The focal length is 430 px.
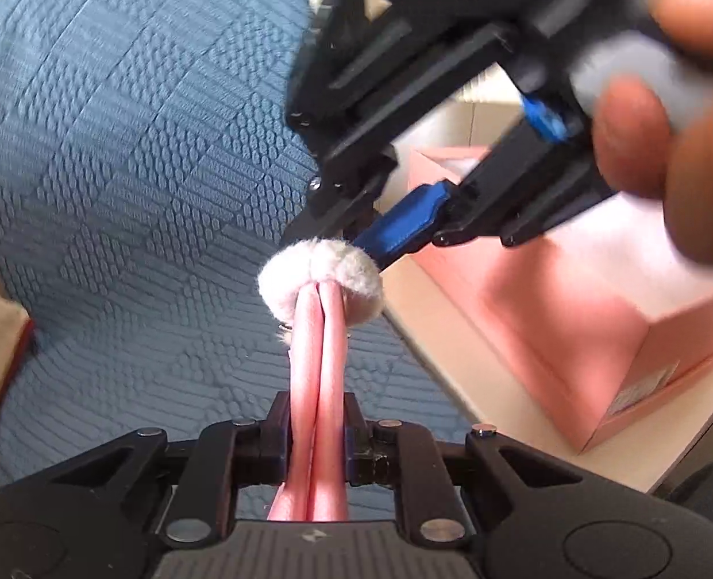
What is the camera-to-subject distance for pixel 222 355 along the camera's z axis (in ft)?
1.154

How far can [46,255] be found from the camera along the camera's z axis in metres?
0.339

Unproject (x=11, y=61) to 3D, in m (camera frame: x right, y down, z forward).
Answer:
(-0.292, -0.208, 0.256)

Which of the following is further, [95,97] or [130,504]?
[95,97]

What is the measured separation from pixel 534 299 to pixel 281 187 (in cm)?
25.7

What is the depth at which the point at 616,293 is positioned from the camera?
0.812ft

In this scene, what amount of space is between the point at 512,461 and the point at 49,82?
42.1cm

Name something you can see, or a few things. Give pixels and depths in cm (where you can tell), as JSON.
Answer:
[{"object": "pink cord", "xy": [320, 356]}, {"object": "white fuzzy band", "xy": [320, 281]}, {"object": "pink box", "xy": [605, 333], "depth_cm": 25.9}, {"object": "blue textured mat", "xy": [116, 172], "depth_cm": 34.5}]

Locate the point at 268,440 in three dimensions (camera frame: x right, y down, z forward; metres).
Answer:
(-0.020, 0.036, 0.099)

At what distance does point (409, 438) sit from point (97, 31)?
1.295 feet

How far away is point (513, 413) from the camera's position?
0.324 metres

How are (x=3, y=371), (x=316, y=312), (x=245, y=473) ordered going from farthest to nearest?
1. (x=3, y=371)
2. (x=316, y=312)
3. (x=245, y=473)

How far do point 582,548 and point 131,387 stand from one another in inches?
13.50

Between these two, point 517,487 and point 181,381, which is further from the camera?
point 181,381

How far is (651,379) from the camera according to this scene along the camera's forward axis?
0.897 feet

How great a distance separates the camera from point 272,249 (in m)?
0.445

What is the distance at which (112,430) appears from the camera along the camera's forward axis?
0.910ft

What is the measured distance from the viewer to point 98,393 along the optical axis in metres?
0.306
